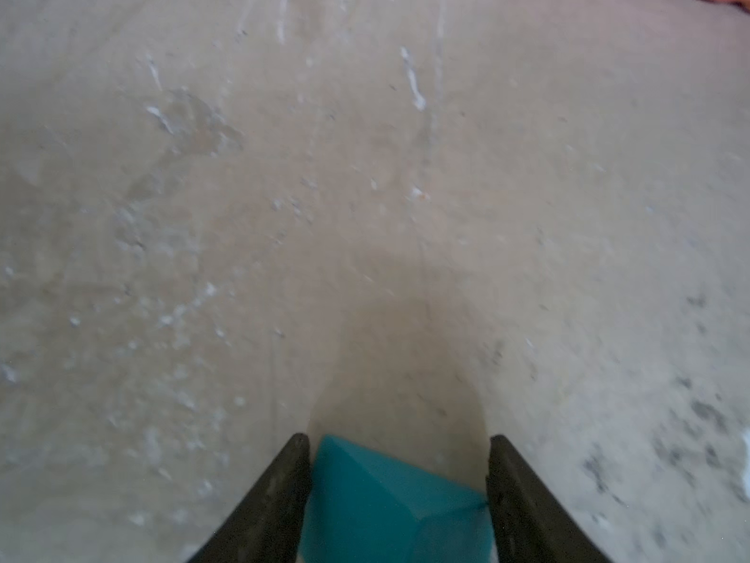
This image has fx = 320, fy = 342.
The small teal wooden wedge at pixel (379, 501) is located 1.6 centimetres from the end effector's fingertips.
